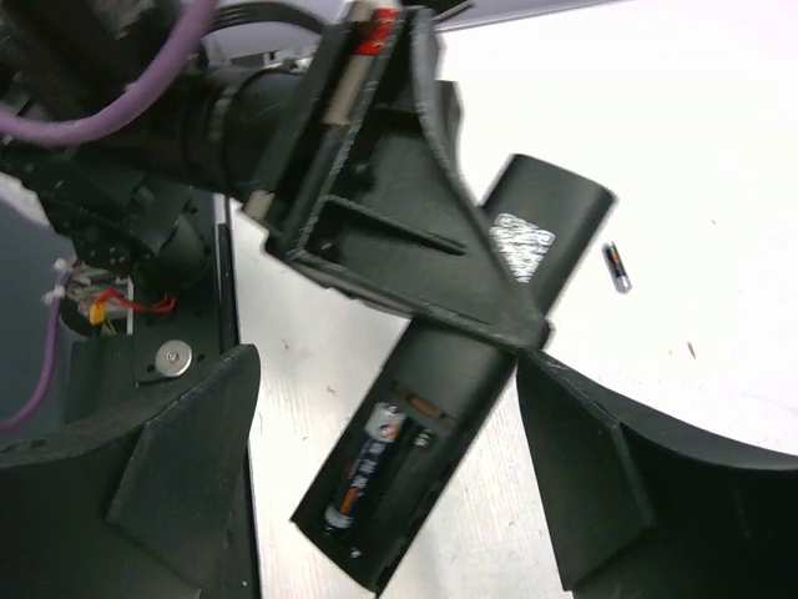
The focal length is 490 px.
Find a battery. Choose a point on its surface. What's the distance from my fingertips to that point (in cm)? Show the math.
Where the fingertips would meet: pixel (386, 359), depth ≈ 14.9 cm
Battery: pixel (380, 431), depth ≈ 15.9 cm
Forward = object depth - fingertip depth = 15.9 - 14.9 = 1.0 cm
Right of the fingertips ≈ -0.2 cm
Down from the fingertips ≈ 2.4 cm
Straight-line distance = sqrt(forward^2 + right^2 + down^2) = sqrt(1.0^2 + (-0.2)^2 + 2.4^2) = 2.6 cm
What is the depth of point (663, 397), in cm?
36.2
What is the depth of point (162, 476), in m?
0.088
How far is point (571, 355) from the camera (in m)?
0.379
